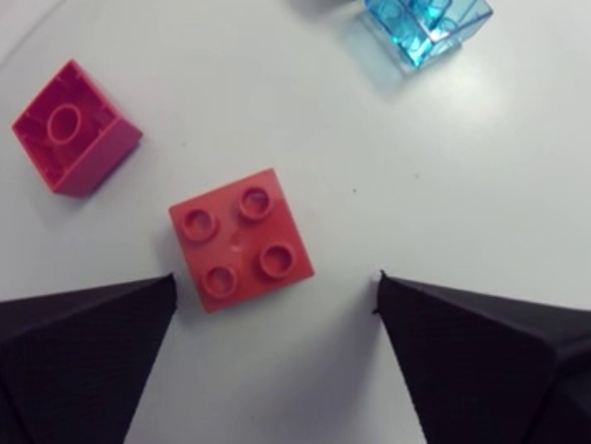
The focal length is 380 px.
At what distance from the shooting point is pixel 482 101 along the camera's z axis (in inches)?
4.80

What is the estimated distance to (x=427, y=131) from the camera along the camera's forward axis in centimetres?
12.1

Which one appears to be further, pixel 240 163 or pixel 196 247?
pixel 240 163

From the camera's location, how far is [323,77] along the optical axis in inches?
4.75

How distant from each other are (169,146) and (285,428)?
0.10m

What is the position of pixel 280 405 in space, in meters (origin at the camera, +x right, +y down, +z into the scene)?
(-0.004, 0.062, 0.116)

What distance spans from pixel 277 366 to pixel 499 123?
0.12 m

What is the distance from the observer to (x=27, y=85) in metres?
0.12

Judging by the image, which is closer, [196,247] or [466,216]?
[196,247]

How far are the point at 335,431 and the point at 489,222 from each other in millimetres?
90

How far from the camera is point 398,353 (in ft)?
0.31

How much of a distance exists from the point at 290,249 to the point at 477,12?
0.327ft

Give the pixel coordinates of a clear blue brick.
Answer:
(427,9)

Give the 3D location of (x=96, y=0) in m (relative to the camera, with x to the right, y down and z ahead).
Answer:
(-0.082, -0.090, 0.120)

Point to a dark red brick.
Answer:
(73,126)

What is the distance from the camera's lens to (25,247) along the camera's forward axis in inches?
4.55

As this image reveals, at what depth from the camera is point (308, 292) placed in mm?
118

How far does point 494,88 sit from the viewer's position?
12.2 cm
